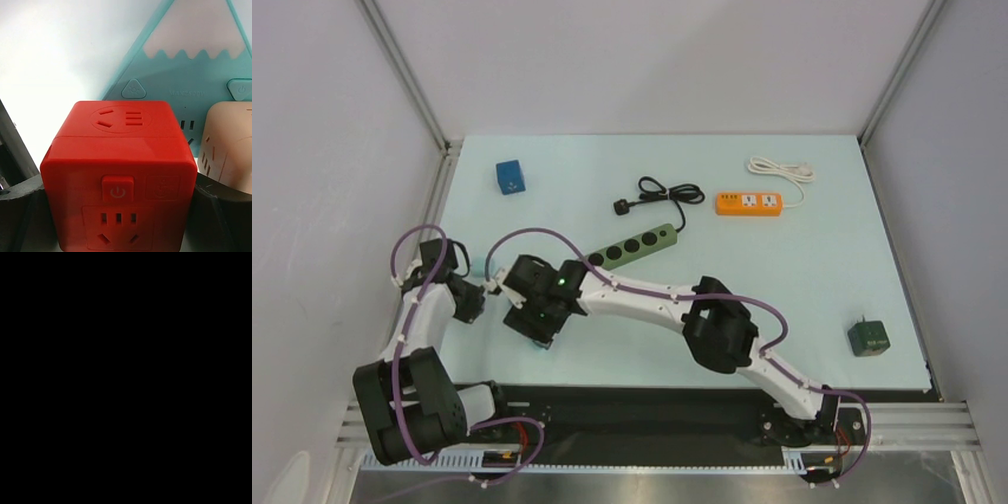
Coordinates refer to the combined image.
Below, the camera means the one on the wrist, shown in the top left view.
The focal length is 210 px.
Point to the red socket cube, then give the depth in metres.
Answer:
(118, 152), 0.078 metres

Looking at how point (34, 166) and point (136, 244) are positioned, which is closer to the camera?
point (136, 244)

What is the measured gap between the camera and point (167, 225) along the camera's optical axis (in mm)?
88

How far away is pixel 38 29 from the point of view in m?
0.153

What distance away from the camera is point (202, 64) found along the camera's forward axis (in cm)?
14.4

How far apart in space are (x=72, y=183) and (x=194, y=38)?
12.2 cm

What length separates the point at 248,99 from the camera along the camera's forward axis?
149mm

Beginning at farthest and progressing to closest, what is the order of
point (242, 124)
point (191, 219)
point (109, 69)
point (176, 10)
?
point (109, 69), point (176, 10), point (242, 124), point (191, 219)

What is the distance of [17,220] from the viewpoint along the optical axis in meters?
0.062

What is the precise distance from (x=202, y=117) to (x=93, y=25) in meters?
0.106

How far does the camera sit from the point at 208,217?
6.8cm

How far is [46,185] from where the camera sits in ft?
0.259

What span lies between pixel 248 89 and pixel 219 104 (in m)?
0.025

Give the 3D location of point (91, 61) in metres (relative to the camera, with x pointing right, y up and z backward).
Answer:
(-0.027, 0.049, -0.157)

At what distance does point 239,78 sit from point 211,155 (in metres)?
0.059

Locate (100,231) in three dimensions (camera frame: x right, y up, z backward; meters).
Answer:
(-0.011, -0.046, -0.089)

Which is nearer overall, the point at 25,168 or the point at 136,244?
the point at 136,244

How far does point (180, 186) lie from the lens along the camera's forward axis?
0.079 meters
